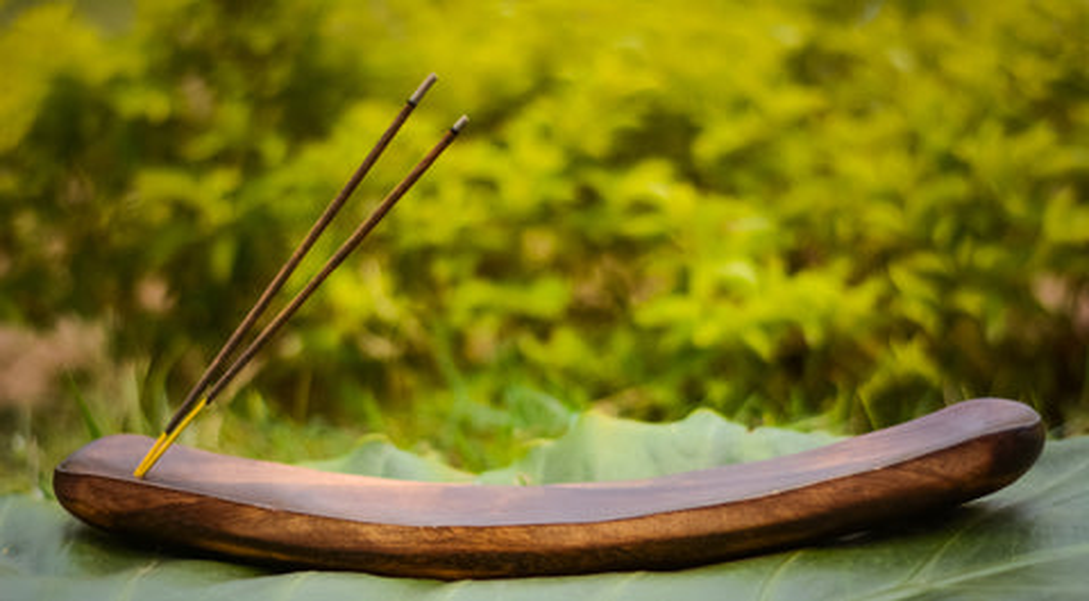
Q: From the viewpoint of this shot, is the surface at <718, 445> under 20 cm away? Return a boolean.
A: False
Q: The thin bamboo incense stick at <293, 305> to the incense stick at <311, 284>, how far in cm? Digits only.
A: 0.7
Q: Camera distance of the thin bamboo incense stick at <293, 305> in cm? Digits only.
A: 38.8
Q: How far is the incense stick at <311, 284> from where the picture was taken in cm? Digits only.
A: 38.9
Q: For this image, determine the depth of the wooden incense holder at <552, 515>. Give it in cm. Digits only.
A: 38.7
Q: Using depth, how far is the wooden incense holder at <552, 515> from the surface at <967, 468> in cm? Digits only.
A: 10.6
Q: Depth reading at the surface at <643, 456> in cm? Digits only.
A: 49.0
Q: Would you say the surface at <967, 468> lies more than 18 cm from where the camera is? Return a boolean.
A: True
